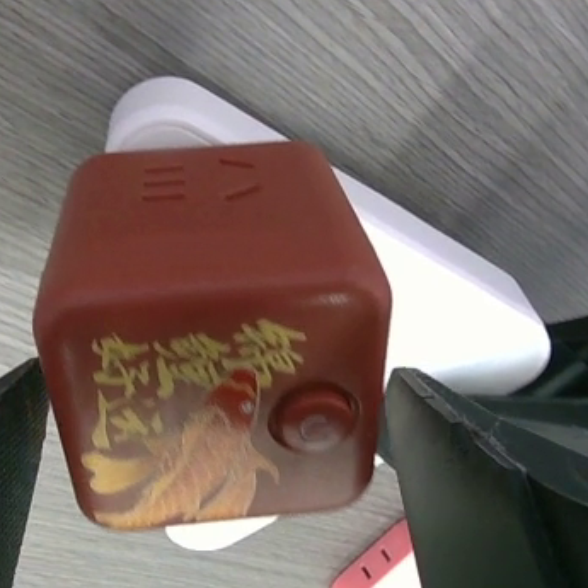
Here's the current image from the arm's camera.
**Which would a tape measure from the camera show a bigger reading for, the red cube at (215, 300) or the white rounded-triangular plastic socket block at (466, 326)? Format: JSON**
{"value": "the white rounded-triangular plastic socket block"}

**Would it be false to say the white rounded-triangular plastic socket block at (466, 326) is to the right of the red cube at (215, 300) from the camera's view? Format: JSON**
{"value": "no"}

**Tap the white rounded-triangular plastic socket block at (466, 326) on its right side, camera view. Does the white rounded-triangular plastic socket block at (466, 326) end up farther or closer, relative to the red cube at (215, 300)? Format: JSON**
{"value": "closer"}

